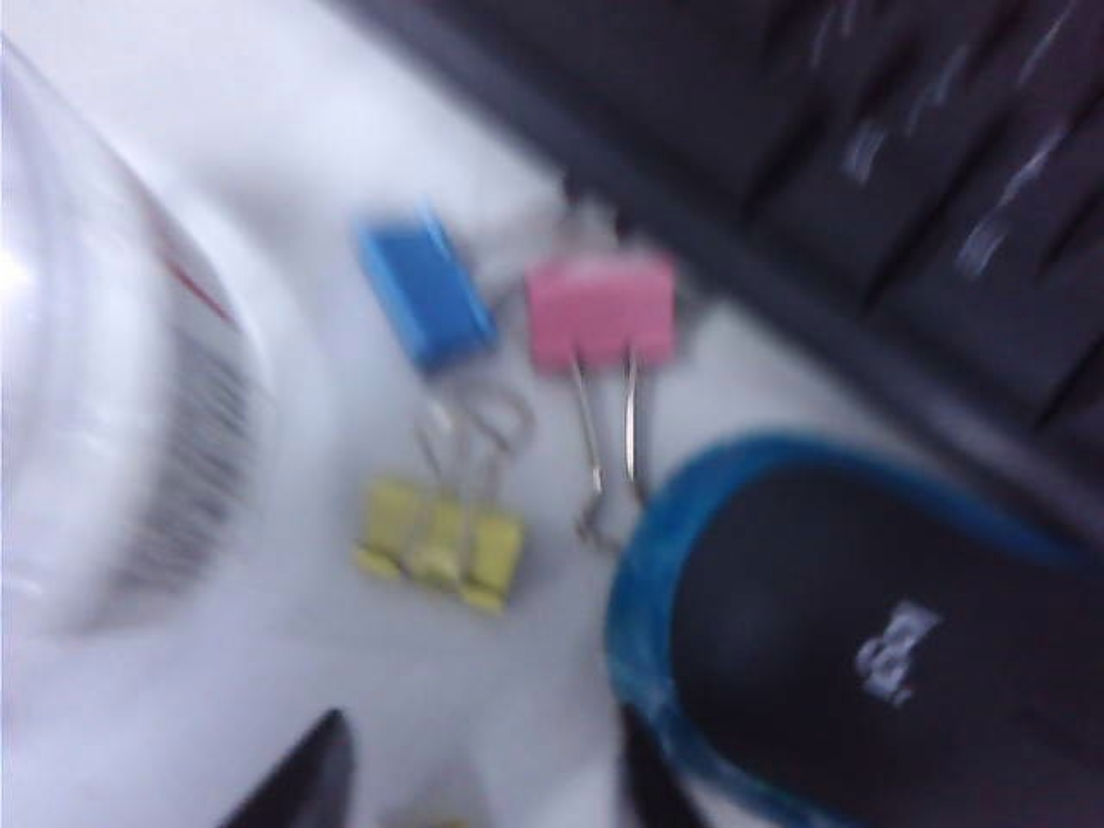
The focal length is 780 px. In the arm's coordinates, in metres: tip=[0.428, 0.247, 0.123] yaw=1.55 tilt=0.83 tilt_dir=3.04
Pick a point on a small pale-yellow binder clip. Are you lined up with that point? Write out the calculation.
Small pale-yellow binder clip: at (444, 537)
Going straight down, the gripper lands at: (490, 693)
Gap right in the picture ≈ -0.009 m
Gap up in the picture ≈ 0.025 m
Picture right, in the arm's axes = (cos(yaw), sin(yaw)) = (cos(1.55), sin(1.55)) = (0.021, 1.000)
Picture up, in the arm's axes = (-sin(yaw), cos(yaw)) = (-1.000, 0.021)
Move = gap right × picture right + gap up × picture up = -0.009 × (0.021, 1.000) + 0.025 × (-1.000, 0.021) = (-0.025, -0.008) m
New position = tip + move = (0.428, 0.247) + (-0.025, -0.008) = (0.403, 0.239) m
Distance to move = √((-0.025)² + (-0.008)²) = 0.026 m
Lined up (within 0.02 m)? 0.026 ≥ 0.02, so no
